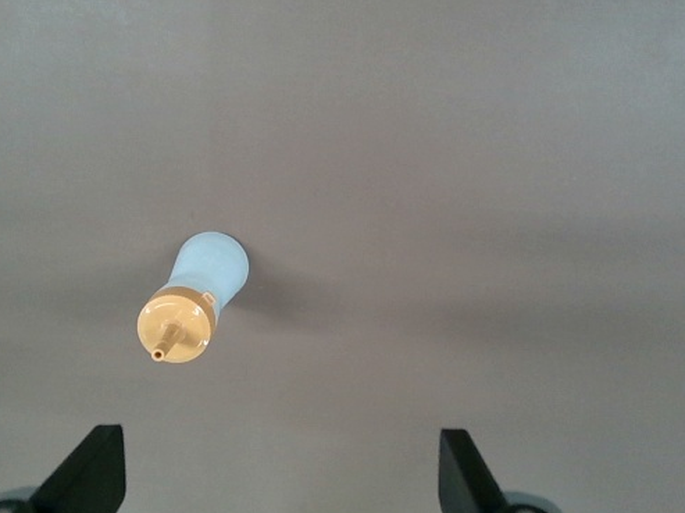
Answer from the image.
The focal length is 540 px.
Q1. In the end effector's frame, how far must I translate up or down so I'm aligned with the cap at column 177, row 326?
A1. 0.022 metres down

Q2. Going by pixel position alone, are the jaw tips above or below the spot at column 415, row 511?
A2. above

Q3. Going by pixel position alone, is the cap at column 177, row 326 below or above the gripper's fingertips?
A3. above

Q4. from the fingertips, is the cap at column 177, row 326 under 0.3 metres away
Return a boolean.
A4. true

